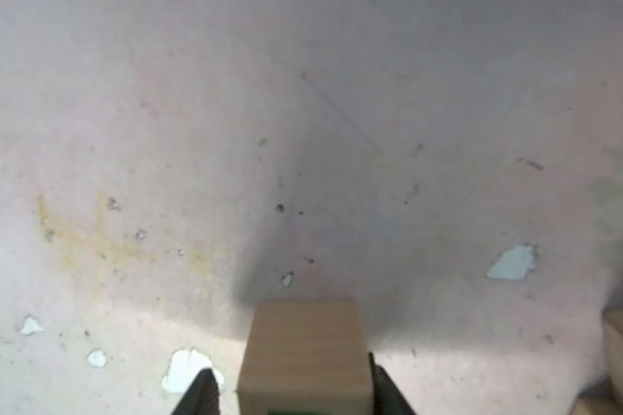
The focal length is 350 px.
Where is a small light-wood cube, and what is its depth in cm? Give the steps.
Position in the image: (303, 388)
Edge pixels: (237, 392), (373, 392)
Span in pixels = 373 − 237 = 136 px
True span ≈ 2.9 cm
Distance = focal length × true span ÷ span in pixels = 350 × 2.9 ÷ 136 = 7.5 cm
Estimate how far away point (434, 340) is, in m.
0.100
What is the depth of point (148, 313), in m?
0.107
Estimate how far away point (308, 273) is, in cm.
9.8
